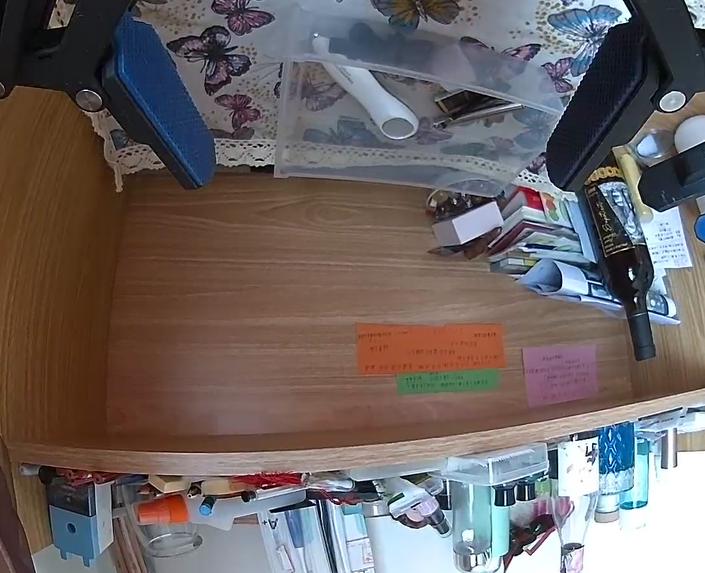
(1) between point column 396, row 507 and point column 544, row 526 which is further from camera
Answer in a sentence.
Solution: Comparing how far point column 396, row 507 and point column 544, row 526 are from the camera, the farther is point column 544, row 526.
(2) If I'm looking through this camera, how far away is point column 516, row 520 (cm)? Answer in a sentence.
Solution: The scene depth at point column 516, row 520 is 41.3 cm.
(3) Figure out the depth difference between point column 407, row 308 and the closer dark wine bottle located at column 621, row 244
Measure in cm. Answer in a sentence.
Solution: The depth gap between the dark wine bottle located at column 621, row 244 and the farther point column 407, row 308 is 12.9 cm.
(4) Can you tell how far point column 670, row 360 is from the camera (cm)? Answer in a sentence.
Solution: The scene depth at point column 670, row 360 is 45.3 cm.
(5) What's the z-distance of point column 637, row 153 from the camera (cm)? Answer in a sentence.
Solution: As far as I can tell, point column 637, row 153 is 44.0 cm from the camera.
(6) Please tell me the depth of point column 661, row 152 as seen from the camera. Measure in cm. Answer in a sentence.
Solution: Measured from the camera, point column 661, row 152 is 42.8 cm away.
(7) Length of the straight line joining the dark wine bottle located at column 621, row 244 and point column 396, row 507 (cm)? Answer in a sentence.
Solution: As the crow flies, the dark wine bottle located at column 621, row 244 to point column 396, row 507 is 37.7 cm.
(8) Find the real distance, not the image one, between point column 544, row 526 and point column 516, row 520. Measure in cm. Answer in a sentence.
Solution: A straight line from point column 544, row 526 to point column 516, row 520 would be 3.9 cm long.
